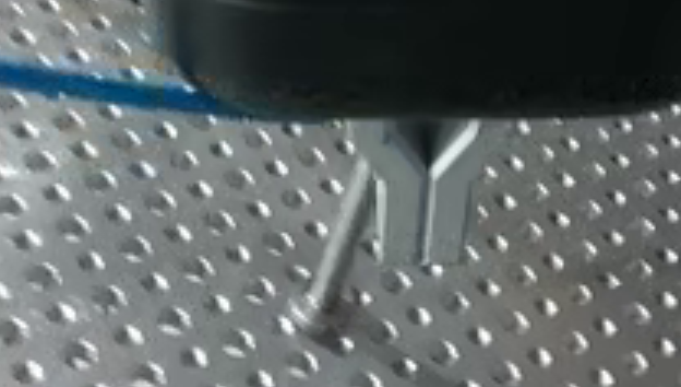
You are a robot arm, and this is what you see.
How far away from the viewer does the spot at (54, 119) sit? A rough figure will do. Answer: Estimated at 33 centimeters.
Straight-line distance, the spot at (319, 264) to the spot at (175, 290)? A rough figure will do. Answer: 5 centimeters or so.
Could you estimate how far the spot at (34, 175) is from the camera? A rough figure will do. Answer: 32 centimeters.
